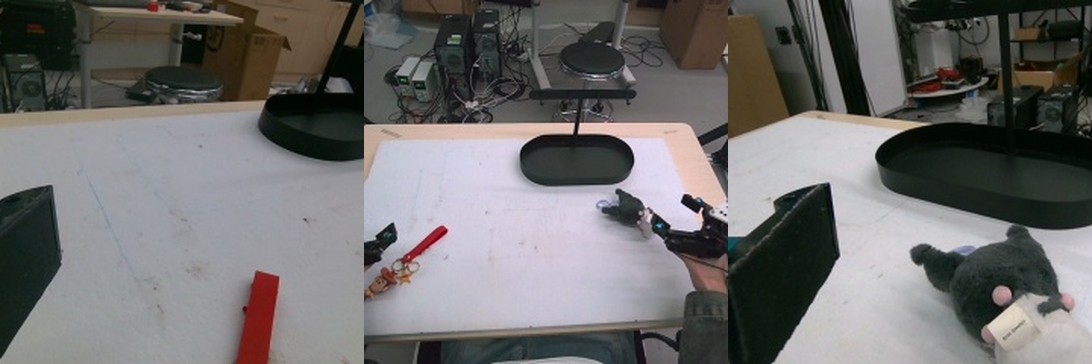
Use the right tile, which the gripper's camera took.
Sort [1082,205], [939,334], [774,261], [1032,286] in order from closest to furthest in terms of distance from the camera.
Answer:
[774,261] < [1032,286] < [939,334] < [1082,205]

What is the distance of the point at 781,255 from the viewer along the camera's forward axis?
72 mm

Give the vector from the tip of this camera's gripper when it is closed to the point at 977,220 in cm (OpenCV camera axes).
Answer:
(4.1, 2.9, 20.2)

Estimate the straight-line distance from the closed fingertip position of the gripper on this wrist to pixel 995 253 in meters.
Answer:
0.09

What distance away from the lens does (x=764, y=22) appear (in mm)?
2084

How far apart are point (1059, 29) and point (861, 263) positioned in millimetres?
3016

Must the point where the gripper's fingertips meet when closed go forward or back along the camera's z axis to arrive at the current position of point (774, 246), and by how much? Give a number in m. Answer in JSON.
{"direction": "back", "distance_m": 0.041}

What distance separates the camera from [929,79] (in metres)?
2.93

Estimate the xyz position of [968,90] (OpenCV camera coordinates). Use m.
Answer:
(0.516, -0.804, 2.838)

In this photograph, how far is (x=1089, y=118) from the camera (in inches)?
84.29

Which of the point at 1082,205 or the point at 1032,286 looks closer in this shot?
the point at 1032,286

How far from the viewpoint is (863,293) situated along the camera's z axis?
257mm

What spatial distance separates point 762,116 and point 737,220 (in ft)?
4.97

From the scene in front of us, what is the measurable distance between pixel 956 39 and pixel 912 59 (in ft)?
1.91

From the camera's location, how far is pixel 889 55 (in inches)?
102.75

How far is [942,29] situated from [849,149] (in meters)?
2.79

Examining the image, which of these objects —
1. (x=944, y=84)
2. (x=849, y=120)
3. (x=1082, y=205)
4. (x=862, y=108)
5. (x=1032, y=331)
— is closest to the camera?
(x=1032, y=331)

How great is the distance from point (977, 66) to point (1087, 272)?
10.346ft

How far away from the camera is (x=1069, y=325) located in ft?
0.46

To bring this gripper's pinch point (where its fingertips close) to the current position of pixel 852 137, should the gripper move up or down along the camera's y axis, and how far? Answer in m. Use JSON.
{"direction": "up", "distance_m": 0.086}

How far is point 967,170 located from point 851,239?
166mm

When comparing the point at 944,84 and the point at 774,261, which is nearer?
the point at 774,261

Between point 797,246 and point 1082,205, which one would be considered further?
point 1082,205

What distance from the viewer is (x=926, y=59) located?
3.03 meters

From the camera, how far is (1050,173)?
0.36 metres

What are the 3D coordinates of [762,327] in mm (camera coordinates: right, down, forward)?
(-27, 27, 64)

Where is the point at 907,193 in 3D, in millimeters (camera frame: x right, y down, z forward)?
(-1, 13, 371)
